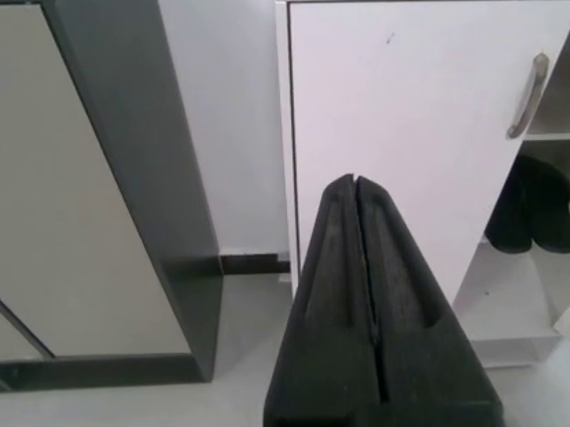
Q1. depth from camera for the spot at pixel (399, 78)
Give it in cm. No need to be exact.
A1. 39 cm

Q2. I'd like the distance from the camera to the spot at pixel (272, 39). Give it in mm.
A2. 631 mm

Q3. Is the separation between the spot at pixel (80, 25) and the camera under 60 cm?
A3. yes

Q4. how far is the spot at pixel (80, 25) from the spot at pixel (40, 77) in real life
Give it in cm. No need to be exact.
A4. 5 cm

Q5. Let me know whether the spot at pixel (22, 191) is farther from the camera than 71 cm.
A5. no

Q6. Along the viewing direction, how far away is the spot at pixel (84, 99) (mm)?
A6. 403 mm

